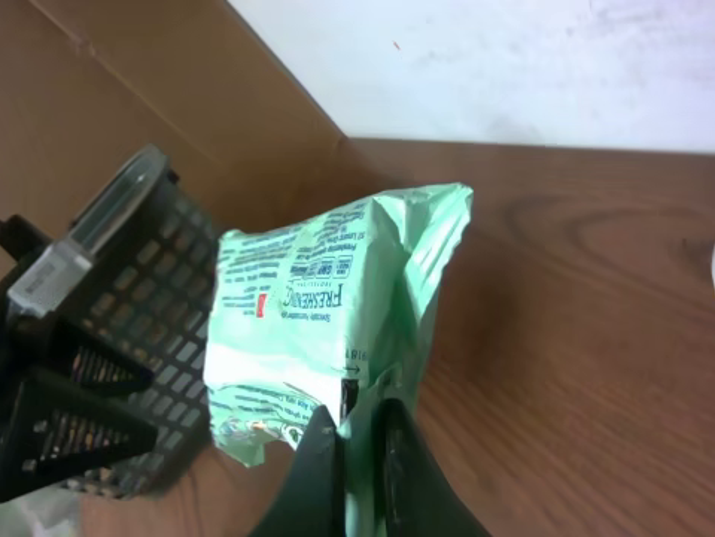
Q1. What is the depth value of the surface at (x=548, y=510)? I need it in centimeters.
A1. ~34.0 cm

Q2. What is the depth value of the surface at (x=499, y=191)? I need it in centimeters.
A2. ~58.0 cm

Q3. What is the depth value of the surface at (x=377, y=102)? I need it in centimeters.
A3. ~77.5 cm

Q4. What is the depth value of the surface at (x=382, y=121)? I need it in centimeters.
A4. ~82.5 cm

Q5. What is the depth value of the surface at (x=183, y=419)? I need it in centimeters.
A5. ~61.4 cm

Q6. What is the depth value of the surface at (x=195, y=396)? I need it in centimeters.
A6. ~61.1 cm

